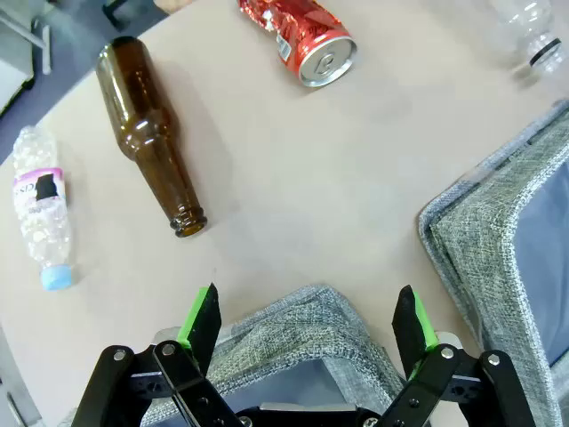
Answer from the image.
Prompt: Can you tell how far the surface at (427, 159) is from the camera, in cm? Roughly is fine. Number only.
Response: 21

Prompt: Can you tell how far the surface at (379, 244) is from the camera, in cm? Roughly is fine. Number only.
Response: 21

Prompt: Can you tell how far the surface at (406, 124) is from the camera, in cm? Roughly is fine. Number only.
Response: 21

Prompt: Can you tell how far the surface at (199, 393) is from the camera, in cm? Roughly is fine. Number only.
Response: 8

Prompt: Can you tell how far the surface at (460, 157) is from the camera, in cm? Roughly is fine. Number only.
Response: 21

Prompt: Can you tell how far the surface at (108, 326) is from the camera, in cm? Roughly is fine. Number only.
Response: 23

